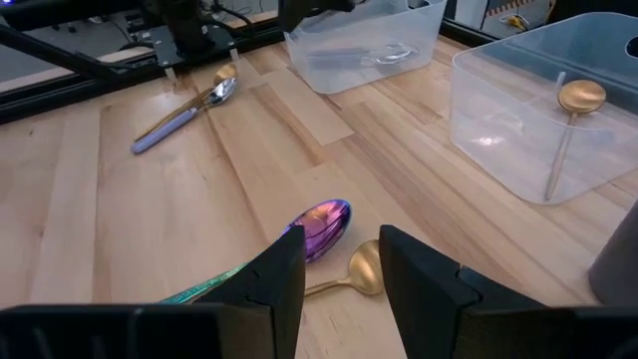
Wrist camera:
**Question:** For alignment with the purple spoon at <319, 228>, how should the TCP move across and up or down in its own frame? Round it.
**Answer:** Left by 0.01 metres; down by 0.06 metres.

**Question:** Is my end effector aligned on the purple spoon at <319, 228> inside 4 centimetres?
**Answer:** no

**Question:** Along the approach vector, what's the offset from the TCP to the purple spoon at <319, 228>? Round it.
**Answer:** Approx. 0.11 metres.

